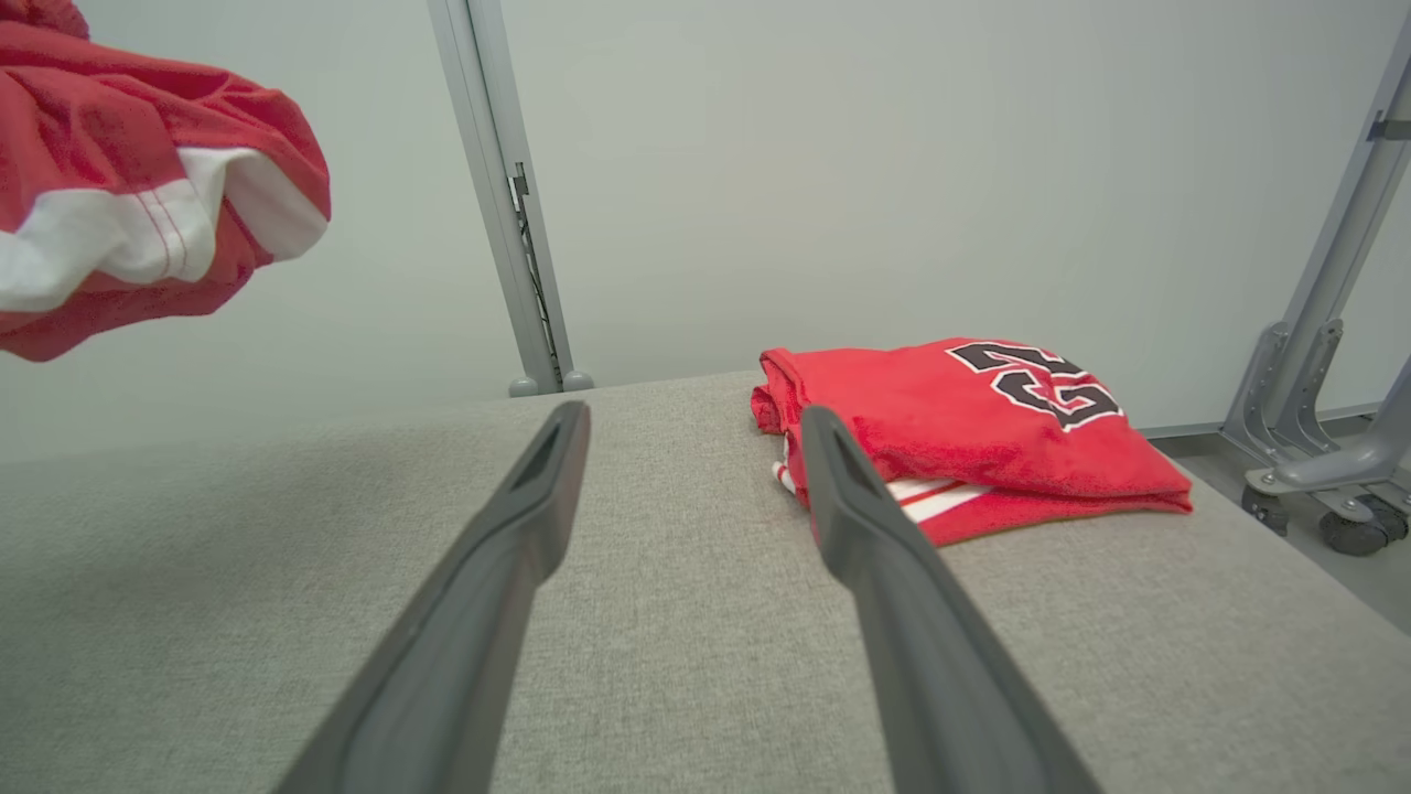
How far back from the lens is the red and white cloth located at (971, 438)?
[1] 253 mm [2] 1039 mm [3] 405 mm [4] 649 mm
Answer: [1] 253 mm
